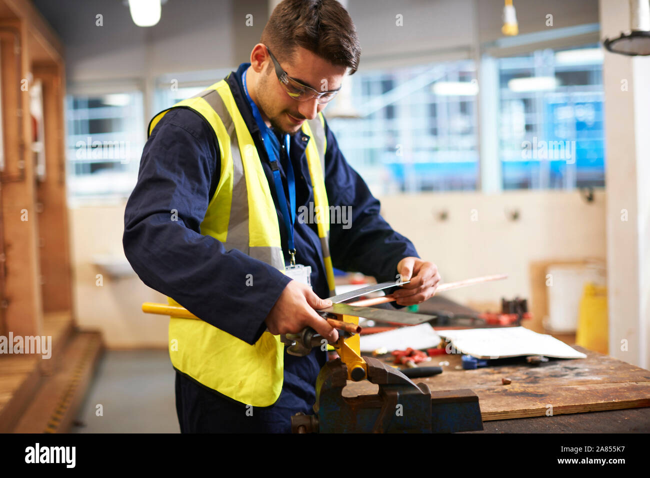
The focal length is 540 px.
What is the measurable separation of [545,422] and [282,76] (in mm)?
1002

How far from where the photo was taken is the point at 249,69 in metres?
1.46

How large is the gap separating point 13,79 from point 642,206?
4787mm

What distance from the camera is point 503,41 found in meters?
5.15

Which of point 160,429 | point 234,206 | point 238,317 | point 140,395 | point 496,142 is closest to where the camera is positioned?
point 238,317

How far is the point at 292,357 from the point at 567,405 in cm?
66

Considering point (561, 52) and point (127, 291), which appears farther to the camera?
point (127, 291)

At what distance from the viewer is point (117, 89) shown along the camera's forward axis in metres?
6.26

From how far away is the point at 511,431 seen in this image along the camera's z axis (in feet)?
3.84

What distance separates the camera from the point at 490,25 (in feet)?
16.8

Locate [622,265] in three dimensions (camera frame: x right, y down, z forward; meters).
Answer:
(2.15, 0.19, 3.91)

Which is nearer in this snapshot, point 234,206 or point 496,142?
point 234,206

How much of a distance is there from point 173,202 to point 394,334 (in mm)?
1183

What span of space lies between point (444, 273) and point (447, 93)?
5.99ft

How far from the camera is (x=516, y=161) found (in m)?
5.24

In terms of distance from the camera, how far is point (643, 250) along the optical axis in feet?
12.6

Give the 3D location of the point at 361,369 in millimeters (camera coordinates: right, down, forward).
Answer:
(71, 256, 1056)

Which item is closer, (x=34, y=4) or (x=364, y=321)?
(x=364, y=321)

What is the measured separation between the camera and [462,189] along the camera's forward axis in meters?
5.41

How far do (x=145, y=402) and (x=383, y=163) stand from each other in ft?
10.7

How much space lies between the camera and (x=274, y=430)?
4.22ft

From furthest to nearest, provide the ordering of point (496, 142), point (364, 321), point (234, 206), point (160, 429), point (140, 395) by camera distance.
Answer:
point (496, 142) → point (140, 395) → point (160, 429) → point (364, 321) → point (234, 206)

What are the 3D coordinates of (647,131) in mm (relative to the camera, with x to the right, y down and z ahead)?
(2307, -767, 3859)
